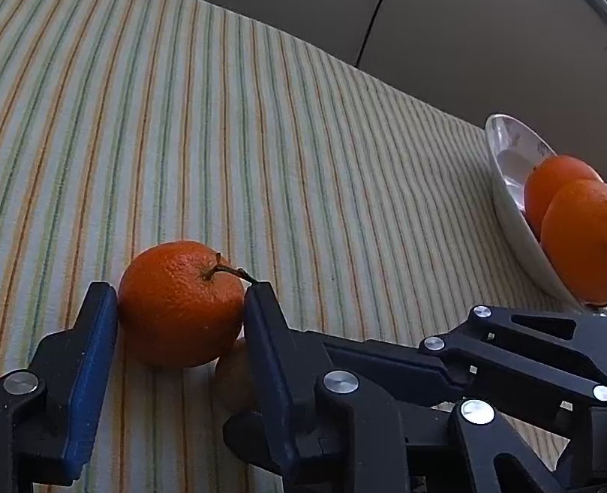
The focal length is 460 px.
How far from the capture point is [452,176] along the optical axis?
0.286m

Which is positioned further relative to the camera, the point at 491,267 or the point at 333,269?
the point at 491,267

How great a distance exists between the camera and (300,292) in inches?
6.68

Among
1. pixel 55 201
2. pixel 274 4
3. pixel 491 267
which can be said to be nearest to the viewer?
pixel 55 201

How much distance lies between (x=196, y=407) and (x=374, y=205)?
131 mm

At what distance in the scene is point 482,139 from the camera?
0.360 metres

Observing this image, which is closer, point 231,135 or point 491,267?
point 231,135

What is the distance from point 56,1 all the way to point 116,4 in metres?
0.033

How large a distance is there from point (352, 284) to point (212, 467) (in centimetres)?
9.2

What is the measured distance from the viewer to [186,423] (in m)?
0.120

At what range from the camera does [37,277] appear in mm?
115

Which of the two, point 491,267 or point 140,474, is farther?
point 491,267

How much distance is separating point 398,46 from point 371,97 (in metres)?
0.262

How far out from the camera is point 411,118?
297mm

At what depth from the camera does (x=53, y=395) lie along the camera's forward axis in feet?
0.227

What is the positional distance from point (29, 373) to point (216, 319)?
48 mm

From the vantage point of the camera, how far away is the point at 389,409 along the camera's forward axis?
0.079 metres

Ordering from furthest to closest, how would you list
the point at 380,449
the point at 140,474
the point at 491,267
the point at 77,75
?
the point at 491,267 → the point at 77,75 → the point at 140,474 → the point at 380,449

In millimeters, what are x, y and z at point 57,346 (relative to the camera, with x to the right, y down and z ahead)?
(-48, 22, 82)

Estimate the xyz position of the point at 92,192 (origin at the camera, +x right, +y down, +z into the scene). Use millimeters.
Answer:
(-69, -17, 139)

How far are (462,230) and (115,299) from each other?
20.5cm

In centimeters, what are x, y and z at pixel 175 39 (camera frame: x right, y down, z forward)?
(-6.1, -10.3, 20.7)

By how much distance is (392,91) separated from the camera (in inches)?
12.04
